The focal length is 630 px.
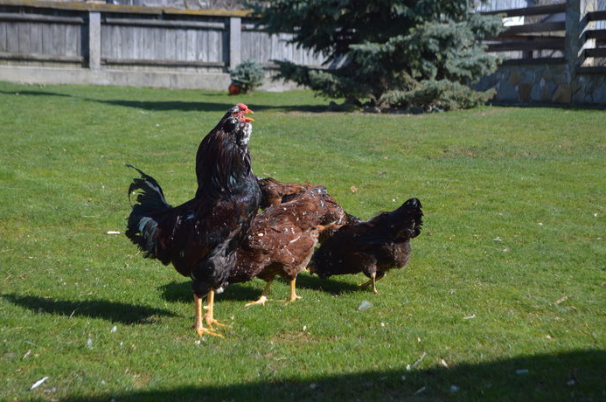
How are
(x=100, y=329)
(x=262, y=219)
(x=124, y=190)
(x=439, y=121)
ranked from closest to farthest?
(x=100, y=329) → (x=262, y=219) → (x=124, y=190) → (x=439, y=121)

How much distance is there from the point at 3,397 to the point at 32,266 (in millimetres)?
3266

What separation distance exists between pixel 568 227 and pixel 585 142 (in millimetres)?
5972

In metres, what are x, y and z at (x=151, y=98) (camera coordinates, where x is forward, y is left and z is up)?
(24.09, 5.75, 3.90)

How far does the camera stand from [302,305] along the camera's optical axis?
6.71m

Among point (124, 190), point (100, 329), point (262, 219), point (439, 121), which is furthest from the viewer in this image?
point (439, 121)

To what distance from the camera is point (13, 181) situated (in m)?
11.2

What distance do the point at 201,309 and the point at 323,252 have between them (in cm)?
196

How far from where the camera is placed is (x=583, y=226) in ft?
30.4

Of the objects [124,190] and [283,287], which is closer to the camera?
[283,287]

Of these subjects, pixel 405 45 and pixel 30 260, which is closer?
pixel 30 260

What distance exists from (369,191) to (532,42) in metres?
13.7

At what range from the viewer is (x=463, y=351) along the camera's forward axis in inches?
209

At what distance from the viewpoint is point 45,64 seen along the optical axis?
28.9 metres

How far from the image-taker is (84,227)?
9.19 m

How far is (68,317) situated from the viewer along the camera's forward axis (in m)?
5.97

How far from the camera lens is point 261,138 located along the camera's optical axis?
15297 millimetres

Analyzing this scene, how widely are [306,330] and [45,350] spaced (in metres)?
2.27

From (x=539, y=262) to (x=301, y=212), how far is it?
10.0 ft

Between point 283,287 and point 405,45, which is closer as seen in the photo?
point 283,287

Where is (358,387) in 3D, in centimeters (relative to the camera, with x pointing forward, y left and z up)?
(468, -41, -138)

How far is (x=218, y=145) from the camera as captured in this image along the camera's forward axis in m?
5.89

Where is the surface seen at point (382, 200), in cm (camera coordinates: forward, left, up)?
(1064, -134, 1)
